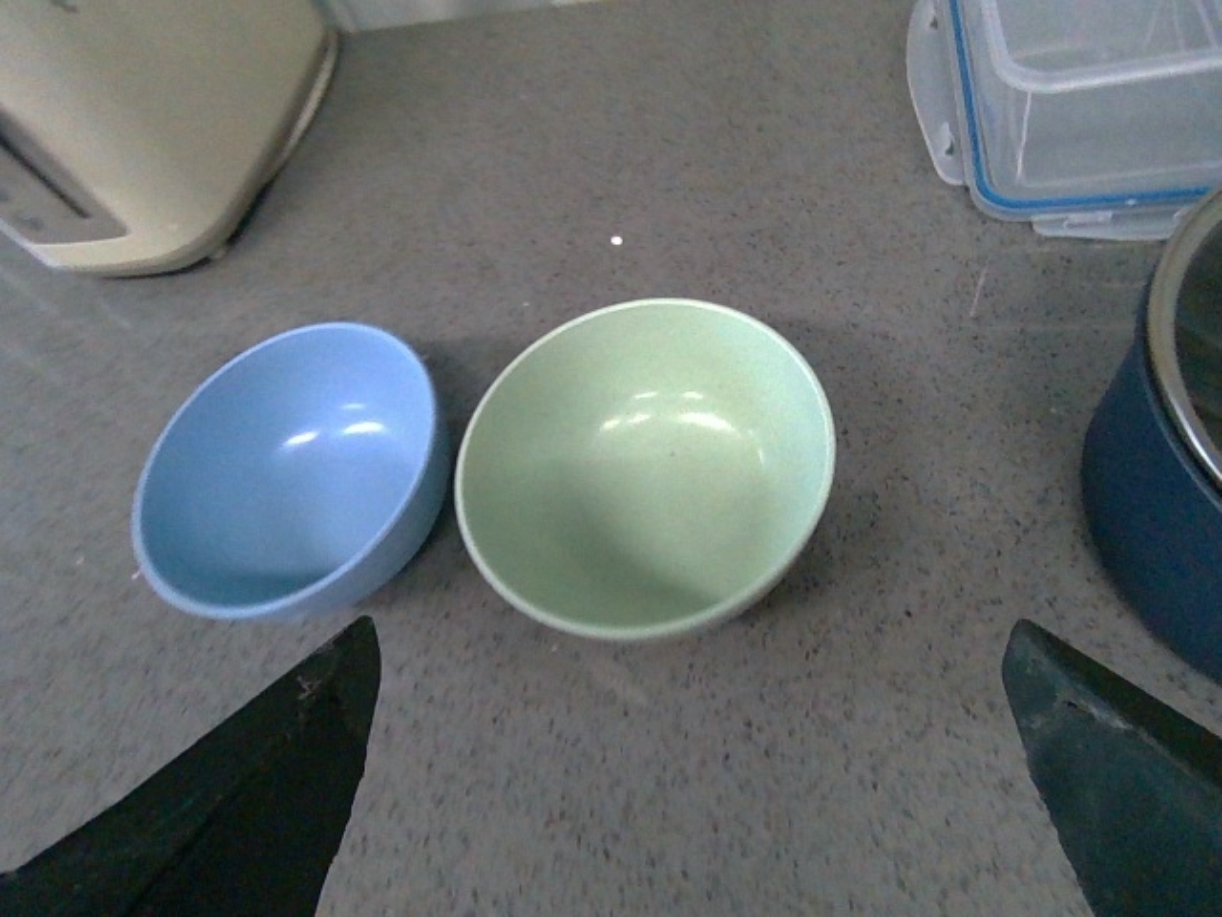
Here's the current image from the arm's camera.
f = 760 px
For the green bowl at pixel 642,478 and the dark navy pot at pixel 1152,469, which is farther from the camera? The green bowl.
